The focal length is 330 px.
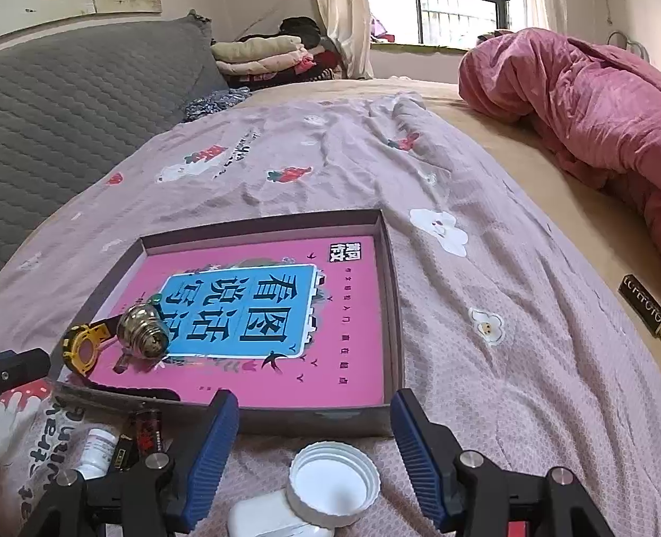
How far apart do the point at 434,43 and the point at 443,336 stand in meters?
3.490

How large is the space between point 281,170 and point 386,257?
1.035 feet

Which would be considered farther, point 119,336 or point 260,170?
point 260,170

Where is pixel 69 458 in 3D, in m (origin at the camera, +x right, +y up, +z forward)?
(-0.213, -0.145, 0.165)

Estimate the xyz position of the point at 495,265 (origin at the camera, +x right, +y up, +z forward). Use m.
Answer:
(0.168, 0.007, 0.303)

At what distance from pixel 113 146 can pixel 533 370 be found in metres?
1.174

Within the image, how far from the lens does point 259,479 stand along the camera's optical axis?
16.7 cm

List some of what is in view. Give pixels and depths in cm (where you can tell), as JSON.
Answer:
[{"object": "grey padded headboard", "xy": [2, 143]}, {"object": "box", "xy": [392, 312]}, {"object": "pink quilt", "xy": [638, 153]}, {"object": "white earbud case", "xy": [278, 535], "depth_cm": 12.6}, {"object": "white cap", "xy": [333, 482], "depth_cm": 14.2}]

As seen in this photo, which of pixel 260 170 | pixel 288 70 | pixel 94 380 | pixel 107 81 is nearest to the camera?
pixel 94 380

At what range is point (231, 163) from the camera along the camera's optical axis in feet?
1.950

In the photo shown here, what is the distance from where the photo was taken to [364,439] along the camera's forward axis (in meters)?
0.176

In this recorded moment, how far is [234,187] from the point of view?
0.501m

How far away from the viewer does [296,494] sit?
132mm

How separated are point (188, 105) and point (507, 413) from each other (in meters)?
1.572

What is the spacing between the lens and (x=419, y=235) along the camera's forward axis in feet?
1.063

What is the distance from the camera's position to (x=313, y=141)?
625 millimetres

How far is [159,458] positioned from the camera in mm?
67

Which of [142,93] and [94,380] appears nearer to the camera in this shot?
[94,380]
